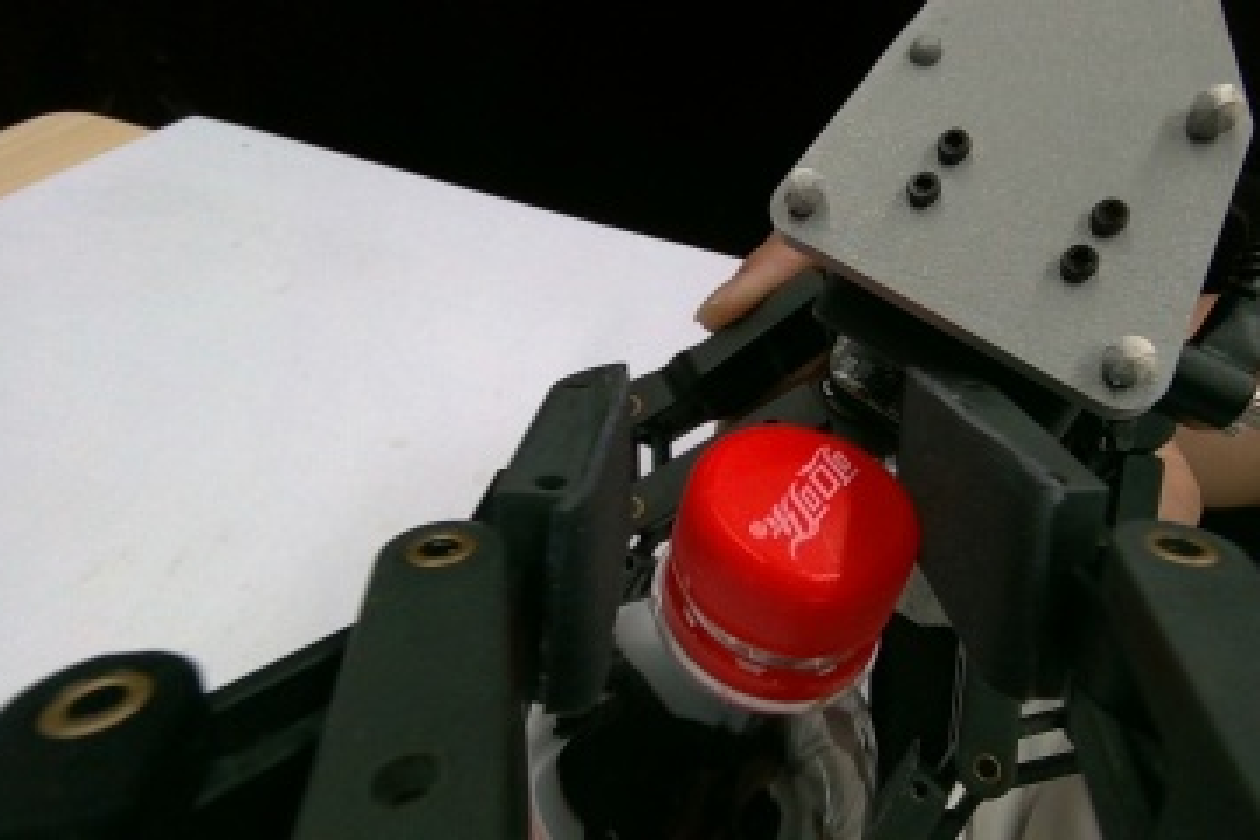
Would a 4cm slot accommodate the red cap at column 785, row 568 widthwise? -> yes
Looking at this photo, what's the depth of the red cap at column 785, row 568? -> 9.5cm
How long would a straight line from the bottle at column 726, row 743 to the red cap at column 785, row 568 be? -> 5.9cm
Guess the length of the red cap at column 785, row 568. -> 4.0cm
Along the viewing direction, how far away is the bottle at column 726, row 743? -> 13.7cm
